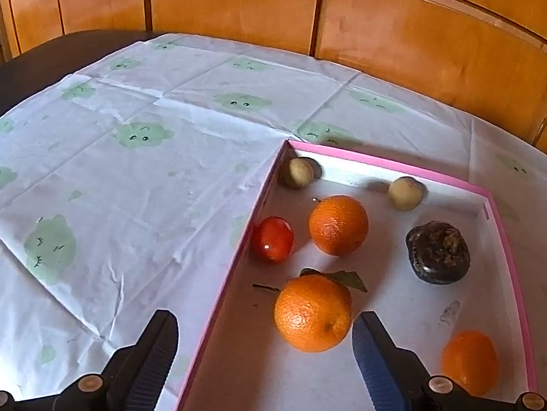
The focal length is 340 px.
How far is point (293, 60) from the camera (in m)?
0.468
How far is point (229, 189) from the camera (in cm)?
26.9
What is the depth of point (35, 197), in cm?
25.2
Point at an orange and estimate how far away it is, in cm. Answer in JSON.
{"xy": [311, 313], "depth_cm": 15.7}
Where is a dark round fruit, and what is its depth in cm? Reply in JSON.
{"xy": [437, 245], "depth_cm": 20.5}
